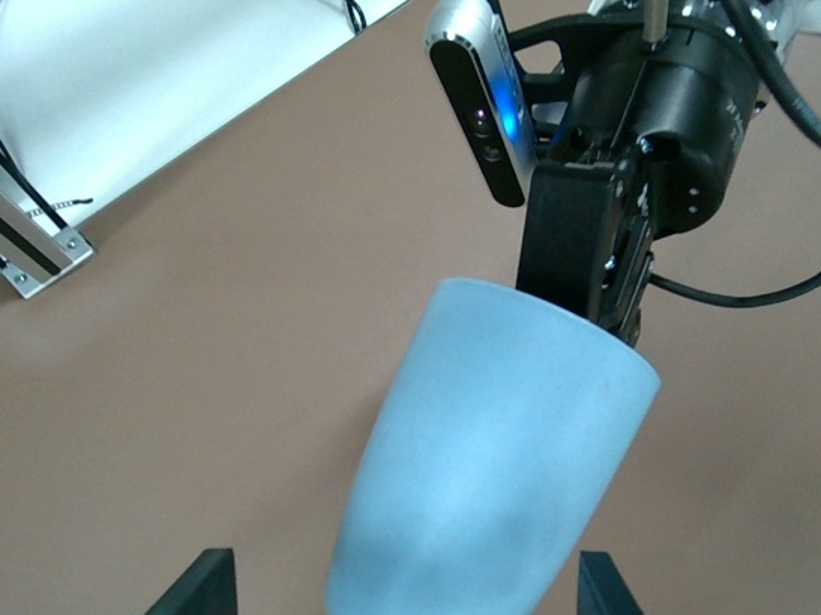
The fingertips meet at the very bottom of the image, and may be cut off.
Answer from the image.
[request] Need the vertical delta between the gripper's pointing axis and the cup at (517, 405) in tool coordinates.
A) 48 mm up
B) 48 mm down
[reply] A)
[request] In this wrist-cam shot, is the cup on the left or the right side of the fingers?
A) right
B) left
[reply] A)
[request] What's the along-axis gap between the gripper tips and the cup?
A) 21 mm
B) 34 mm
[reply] A)
